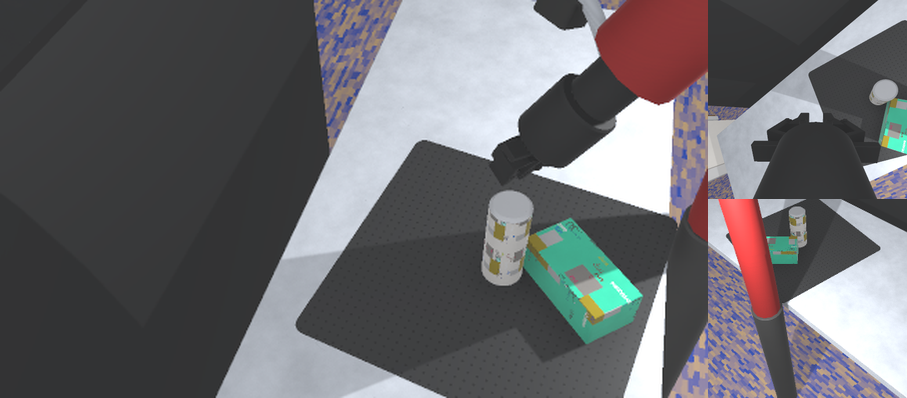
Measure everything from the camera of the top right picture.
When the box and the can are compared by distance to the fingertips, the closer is the can.
